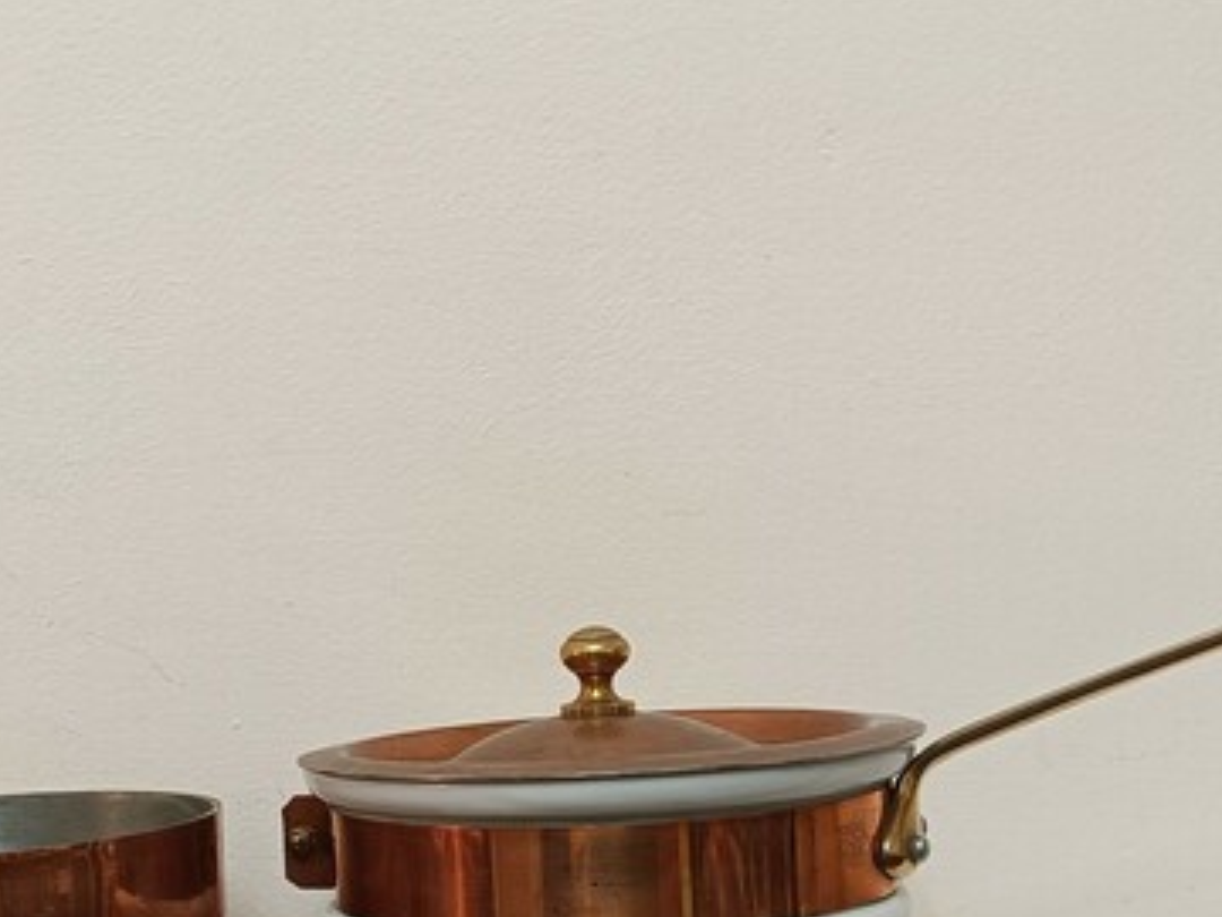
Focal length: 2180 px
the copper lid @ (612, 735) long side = 0.162 m.
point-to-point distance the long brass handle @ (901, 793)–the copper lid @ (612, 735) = 0.078 m.
